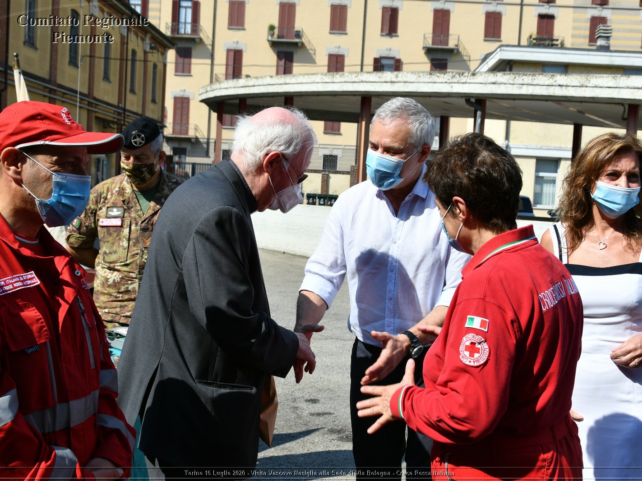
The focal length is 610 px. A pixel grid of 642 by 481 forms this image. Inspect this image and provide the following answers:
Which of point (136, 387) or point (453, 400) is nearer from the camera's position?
point (453, 400)

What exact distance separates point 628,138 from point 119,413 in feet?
8.89

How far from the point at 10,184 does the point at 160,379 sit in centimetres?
93

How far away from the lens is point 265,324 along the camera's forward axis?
2.37 m

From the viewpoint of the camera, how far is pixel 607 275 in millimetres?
2959

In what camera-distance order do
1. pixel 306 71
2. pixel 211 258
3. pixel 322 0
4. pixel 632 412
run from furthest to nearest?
pixel 306 71 → pixel 322 0 → pixel 632 412 → pixel 211 258

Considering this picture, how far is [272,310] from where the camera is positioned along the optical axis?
30.8 ft

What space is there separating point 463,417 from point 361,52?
34.7 metres

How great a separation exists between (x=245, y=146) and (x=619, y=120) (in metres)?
18.2

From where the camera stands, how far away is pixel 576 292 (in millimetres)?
2073

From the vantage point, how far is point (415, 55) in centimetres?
4001

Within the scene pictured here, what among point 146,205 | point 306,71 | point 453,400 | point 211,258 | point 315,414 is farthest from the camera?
point 306,71

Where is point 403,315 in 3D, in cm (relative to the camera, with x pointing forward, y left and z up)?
(308, -42, -38)

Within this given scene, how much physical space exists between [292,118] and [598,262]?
5.57ft

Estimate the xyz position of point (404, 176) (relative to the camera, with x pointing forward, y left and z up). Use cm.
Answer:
(314, -43, 33)

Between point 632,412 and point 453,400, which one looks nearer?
point 453,400

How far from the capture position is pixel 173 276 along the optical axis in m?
2.35

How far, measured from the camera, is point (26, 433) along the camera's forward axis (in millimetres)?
1634

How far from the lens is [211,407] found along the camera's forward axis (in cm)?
233

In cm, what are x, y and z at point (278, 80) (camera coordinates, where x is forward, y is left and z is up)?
(1787, 126, 470)

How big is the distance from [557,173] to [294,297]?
24795 mm

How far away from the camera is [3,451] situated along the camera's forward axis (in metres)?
1.59

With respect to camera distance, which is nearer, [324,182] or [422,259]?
[422,259]
